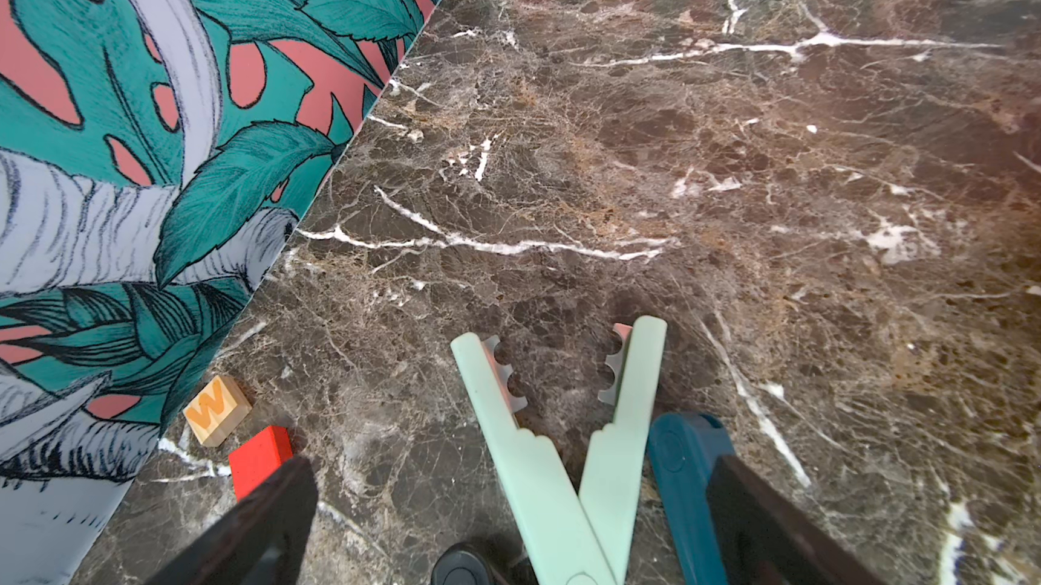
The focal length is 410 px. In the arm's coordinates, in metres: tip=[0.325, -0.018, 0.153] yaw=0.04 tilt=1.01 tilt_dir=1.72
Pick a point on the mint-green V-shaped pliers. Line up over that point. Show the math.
Mint-green V-shaped pliers: at (576, 528)
Where the gripper would land: (550, 490)
Error right in the image ≈ 0.011 m
Error up in the image ≈ -0.014 m
Image right, in the arm's axes = (cos(yaw), sin(yaw)) = (cos(0.04), sin(0.04)) = (0.999, 0.040)
Image up, in the arm's axes = (-sin(yaw), cos(yaw)) = (-0.040, 0.999)
Move = error right × image right + error up × image up = 0.011 × (0.999, 0.040) + (-0.014) × (-0.040, 0.999) = (0.012, -0.014) m
New position = tip + move = (0.325, -0.018) + (0.012, -0.014) = (0.337, -0.032) m
Length of the move = √(0.012² + (-0.014)²) = 0.018 m
Already lined up (within 0.02 m)? 0.018 < 0.02, so yes
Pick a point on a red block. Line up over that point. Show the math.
Red block: at (266, 450)
Where the gripper would land: (550, 490)
Error right in the image ≈ -0.168 m
Error up in the image ≈ 0.021 m
Image right, in the arm's axes = (cos(yaw), sin(yaw)) = (cos(0.04), sin(0.04)) = (0.999, 0.040)
Image up, in the arm's axes = (-sin(yaw), cos(yaw)) = (-0.040, 0.999)
Move = error right × image right + error up × image up = -0.168 × (0.999, 0.040) + 0.021 × (-0.040, 0.999) = (-0.169, 0.014) m
New position = tip + move = (0.325, -0.018) + (-0.169, 0.014) = (0.156, -0.004) m
Length of the move = √((-0.169)² + 0.014²) = 0.170 m
Already lined up (within 0.02 m)? 0.170 ≥ 0.02, so no
